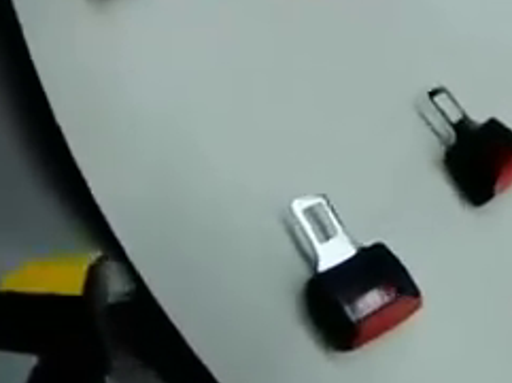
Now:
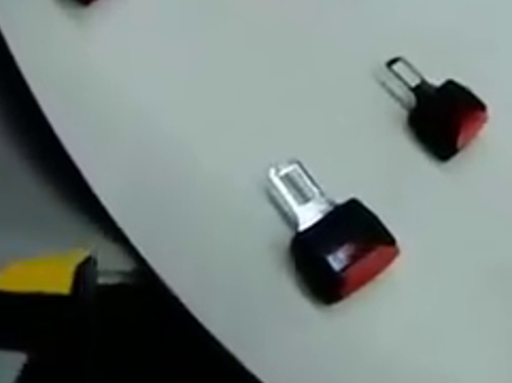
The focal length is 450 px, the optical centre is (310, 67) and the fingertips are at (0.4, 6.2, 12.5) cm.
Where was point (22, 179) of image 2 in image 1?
[26, 182]
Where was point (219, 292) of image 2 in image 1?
[224, 329]
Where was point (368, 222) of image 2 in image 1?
[393, 270]
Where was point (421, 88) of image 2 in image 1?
[463, 124]
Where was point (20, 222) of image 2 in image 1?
[18, 228]
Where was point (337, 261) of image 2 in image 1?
[355, 310]
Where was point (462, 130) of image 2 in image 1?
[500, 175]
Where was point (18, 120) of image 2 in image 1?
[25, 116]
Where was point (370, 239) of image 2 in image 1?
[393, 289]
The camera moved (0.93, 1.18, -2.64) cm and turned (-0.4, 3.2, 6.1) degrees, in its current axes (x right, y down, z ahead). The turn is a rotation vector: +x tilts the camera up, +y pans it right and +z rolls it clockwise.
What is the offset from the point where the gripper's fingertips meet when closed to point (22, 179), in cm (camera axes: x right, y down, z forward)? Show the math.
Same point in image 1: (26, 182)
Lens distortion: too large to triangulate
Estimated depth ≈ 23.3 cm
Right of the camera ≈ -18.0 cm
Down from the camera ≈ 7.0 cm
From the fingertips = (right, down, depth) − fingertips = (-18.0, 7.0, 23.3) − (0.4, 6.2, 12.5) = (-18.4, 0.8, 10.8) cm
Between the fingers? no
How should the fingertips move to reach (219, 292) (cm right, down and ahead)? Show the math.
Same point in image 1: (224, 329)
Lens distortion: too large to triangulate
Estimated depth ≈ 22.3 cm
Right of the camera ≈ -5.0 cm
Down from the camera ≈ 12.4 cm
From the fingertips = (right, down, depth) − fingertips = (-5.0, 12.4, 22.3) − (0.4, 6.2, 12.5) = (-5.4, 6.2, 9.8) cm
Between the fingers? no
